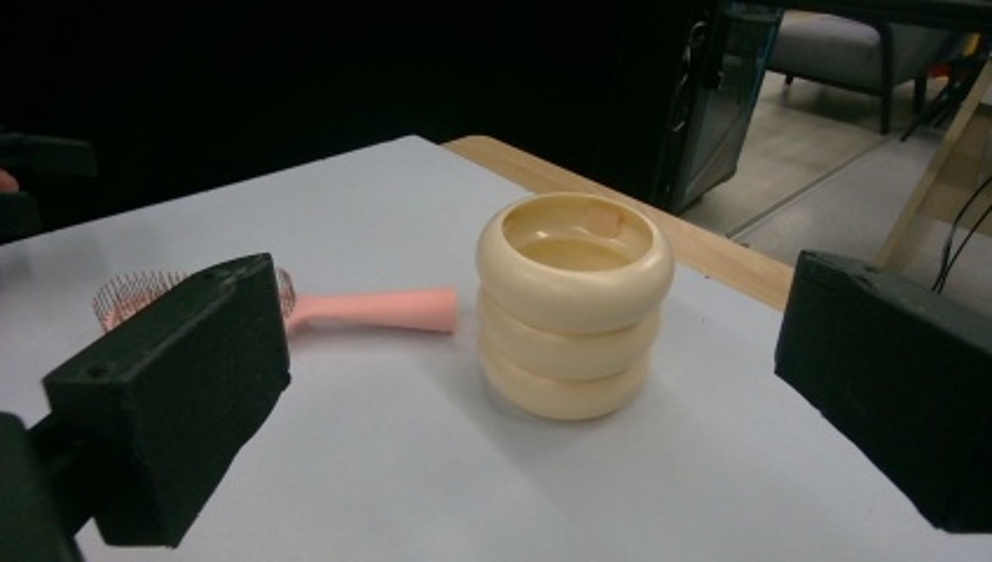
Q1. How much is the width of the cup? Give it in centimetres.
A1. 9.4

